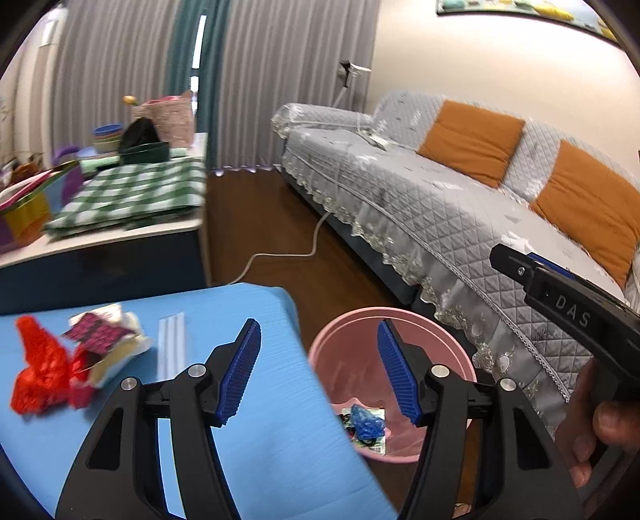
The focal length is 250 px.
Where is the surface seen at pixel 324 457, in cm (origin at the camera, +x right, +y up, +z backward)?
(0.4, -17.5, -16.8)

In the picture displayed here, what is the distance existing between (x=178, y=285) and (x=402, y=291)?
0.622 m

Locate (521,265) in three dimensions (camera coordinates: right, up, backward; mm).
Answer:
(124, -3, -115)

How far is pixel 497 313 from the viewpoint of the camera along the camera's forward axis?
421 millimetres

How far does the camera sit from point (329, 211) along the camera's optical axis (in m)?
1.054

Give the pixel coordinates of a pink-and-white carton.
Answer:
[108,340]

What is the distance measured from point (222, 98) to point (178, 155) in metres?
1.483

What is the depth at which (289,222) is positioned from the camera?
1219 mm

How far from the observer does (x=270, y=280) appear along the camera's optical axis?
832 mm

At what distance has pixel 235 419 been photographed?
18.6 centimetres

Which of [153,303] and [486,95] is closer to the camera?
[153,303]

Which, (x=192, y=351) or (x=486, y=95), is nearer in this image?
(x=192, y=351)

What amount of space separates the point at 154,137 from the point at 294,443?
739 millimetres

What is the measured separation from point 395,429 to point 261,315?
16.38 inches

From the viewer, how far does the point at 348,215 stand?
92.0 cm

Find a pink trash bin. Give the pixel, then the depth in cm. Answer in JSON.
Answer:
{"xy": [436, 340], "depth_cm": 36.4}

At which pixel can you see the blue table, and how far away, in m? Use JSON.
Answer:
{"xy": [248, 432], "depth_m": 0.178}

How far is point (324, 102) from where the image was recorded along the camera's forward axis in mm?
1905

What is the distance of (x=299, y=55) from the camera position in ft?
5.081

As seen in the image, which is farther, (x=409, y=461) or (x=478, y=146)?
(x=478, y=146)
